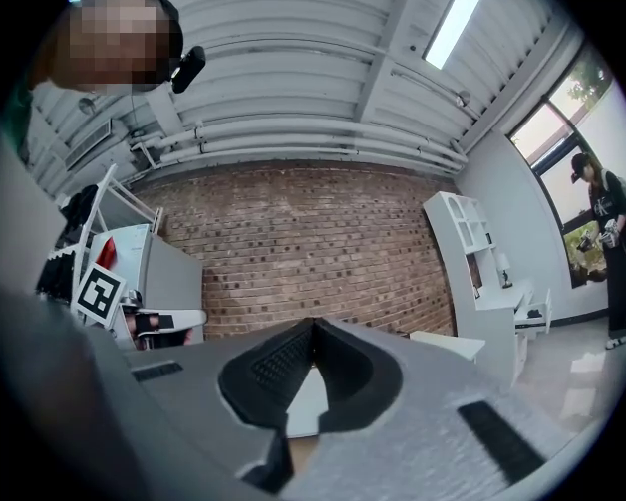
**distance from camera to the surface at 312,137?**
115.8 cm

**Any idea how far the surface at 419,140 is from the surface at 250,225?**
194.6 cm

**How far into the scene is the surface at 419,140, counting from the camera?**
119.3 cm

